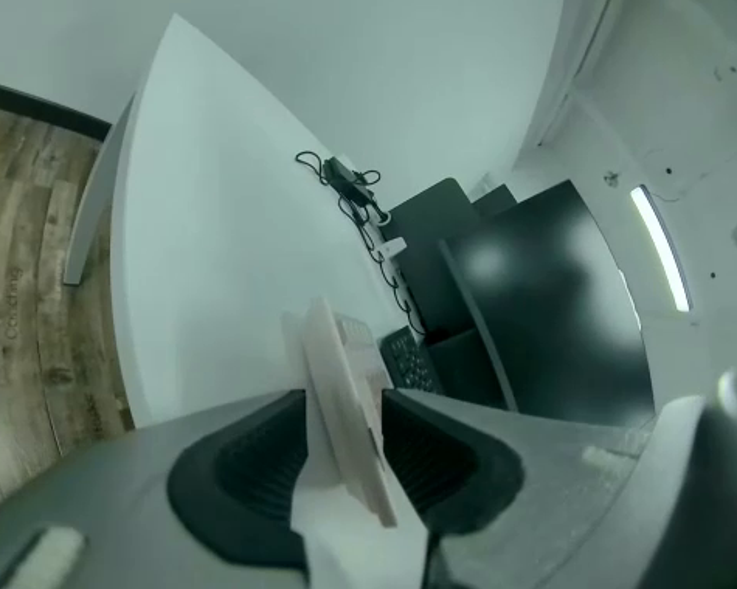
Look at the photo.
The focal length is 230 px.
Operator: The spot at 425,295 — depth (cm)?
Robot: 55.6 cm
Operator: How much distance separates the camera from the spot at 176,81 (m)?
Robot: 0.104 m
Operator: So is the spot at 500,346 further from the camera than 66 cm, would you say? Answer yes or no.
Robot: No
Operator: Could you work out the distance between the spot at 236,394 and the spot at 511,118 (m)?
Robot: 2.356 m
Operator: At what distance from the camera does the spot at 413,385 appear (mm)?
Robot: 274 mm
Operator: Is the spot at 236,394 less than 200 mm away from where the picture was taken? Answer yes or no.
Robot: Yes
